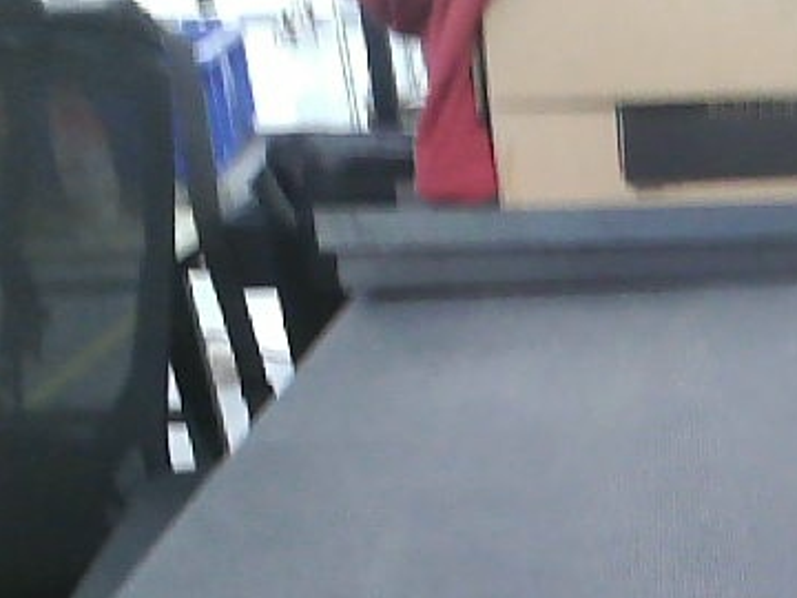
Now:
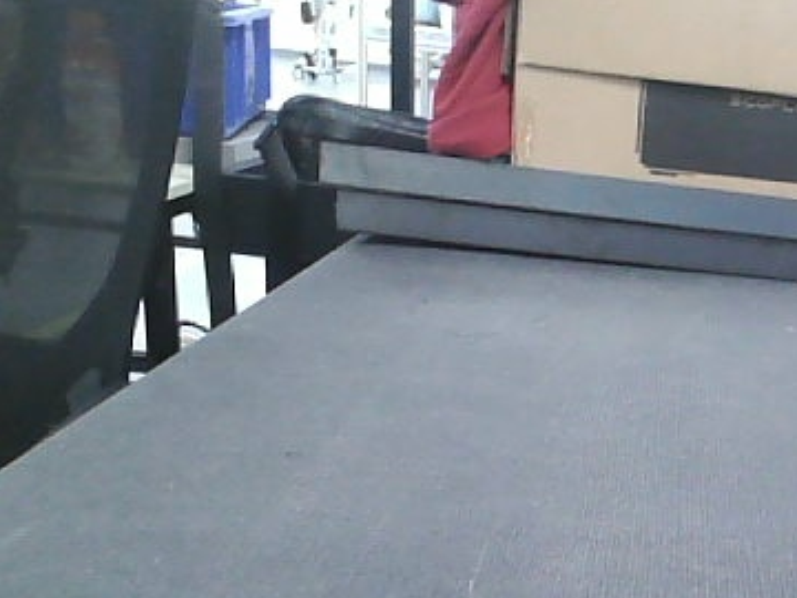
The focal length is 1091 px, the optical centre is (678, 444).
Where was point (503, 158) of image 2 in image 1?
[492, 201]
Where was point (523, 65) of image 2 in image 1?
[497, 109]
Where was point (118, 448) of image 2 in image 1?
out of view
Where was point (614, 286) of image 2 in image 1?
[616, 320]
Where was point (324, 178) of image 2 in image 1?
[322, 244]
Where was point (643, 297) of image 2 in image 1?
[645, 329]
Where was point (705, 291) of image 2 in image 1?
[705, 310]
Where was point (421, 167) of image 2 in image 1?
[413, 226]
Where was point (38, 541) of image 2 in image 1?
out of view
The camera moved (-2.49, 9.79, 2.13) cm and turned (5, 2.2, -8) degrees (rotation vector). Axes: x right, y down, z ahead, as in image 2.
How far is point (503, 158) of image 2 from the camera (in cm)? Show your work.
Same point in image 1: (492, 201)
Lens distortion: small
Corrected for the turn = (492, 201) rotated by (-5, -2.2, 8) degrees = (481, 272)
Disparity in y = 272 - 158 = 114 px
Pixels from centre = 272 - 444 = -172 px
Depth = (focal length * move down - pixels from centre * move ahead) / disparity = (1091 * 9.79 - (-172) * 2.13) / 114 = (10680.89 - (-366.36)) / 114 = 11047.25 / 114 = 96.9 cm
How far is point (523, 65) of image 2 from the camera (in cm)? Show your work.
Same point in image 1: (497, 109)
Lens distortion: small
Corrected for the turn = (497, 109) rotated by (-5, -2.2, 8) degrees = (500, 184)
Disparity in y = 184 - 65 = 119 px
Pixels from centre = 184 - 444 = -260 px
Depth = (focal length * move down - pixels from centre * move ahead) / disparity = (1091 * 9.79 - (-260) * 2.13) / 119 = (10680.89 - (-553.8)) / 119 = 11234.69 / 119 = 94.4 cm
